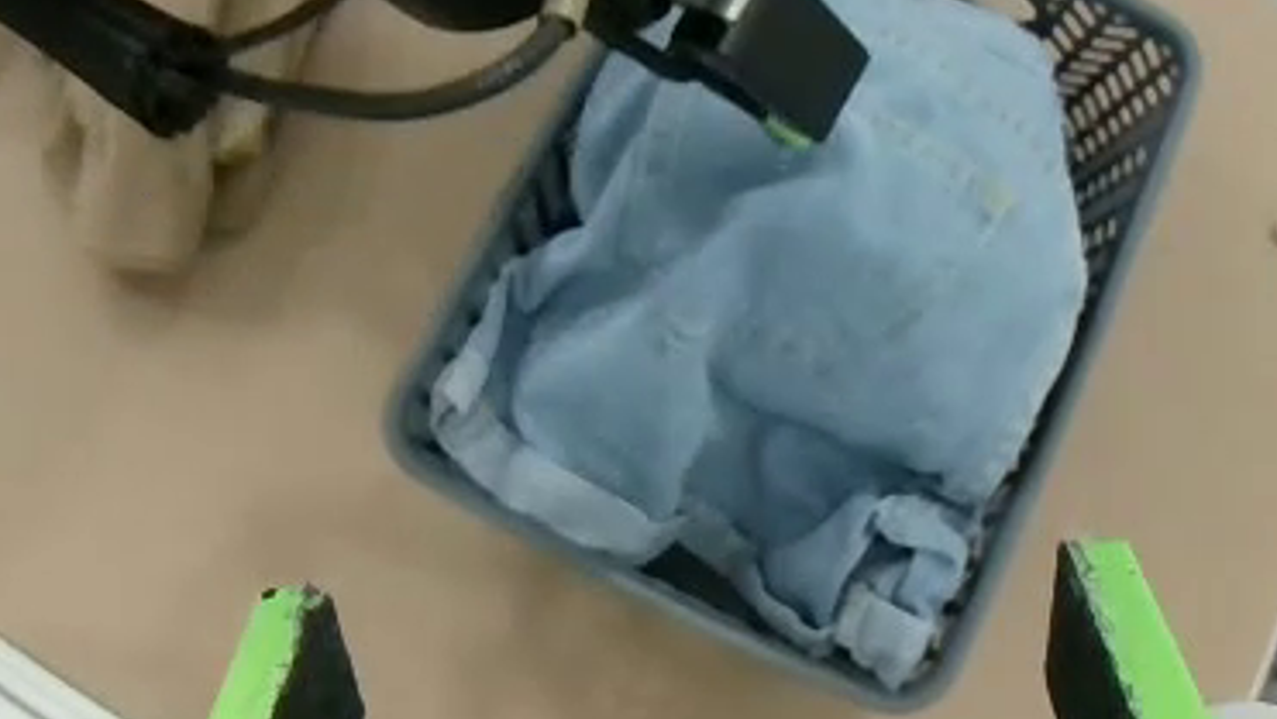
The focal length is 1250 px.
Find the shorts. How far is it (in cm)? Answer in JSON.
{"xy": [796, 283], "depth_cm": 42.2}
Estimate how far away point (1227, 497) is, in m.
0.583
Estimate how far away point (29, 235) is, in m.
0.534
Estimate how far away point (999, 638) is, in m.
0.554
